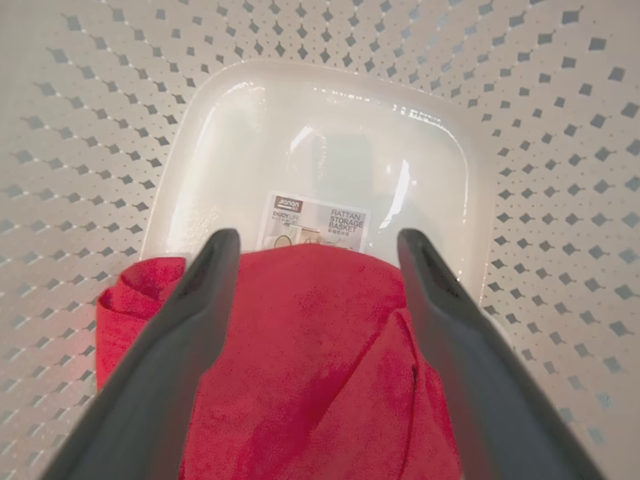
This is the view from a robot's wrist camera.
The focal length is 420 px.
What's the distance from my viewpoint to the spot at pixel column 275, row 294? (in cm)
20.8 cm.
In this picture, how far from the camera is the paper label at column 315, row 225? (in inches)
9.8 in.
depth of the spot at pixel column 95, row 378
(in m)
0.210 m.
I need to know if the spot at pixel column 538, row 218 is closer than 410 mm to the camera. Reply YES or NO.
YES.
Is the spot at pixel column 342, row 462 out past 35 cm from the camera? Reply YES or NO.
NO.
